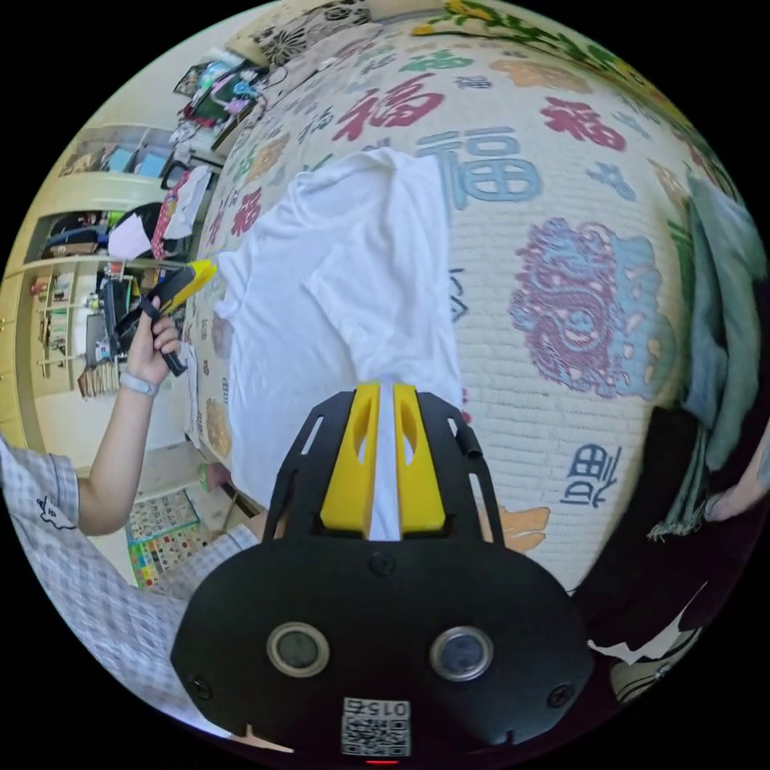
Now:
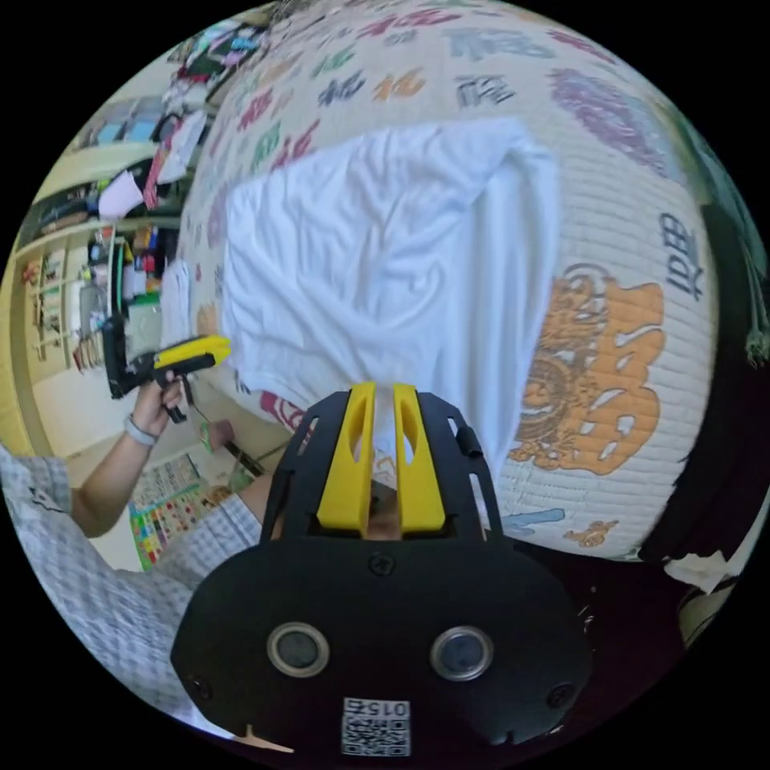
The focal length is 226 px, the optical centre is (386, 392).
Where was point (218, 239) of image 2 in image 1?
[222, 350]
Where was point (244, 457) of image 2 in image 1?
[239, 499]
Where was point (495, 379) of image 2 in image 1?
hidden
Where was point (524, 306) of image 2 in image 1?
hidden
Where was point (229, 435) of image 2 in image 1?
[226, 477]
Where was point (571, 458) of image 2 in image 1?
hidden
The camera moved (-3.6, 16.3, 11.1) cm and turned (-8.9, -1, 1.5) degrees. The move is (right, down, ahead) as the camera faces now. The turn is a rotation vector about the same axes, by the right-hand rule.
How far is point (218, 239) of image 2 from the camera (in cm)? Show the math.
Match in image 1: (222, 350)
Lens distortion: too large to triangulate
Depth ≈ 33.8 cm
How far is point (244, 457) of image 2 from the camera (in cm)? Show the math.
Match in image 1: (239, 499)
Lens distortion: too large to triangulate
Depth ≈ 167.8 cm
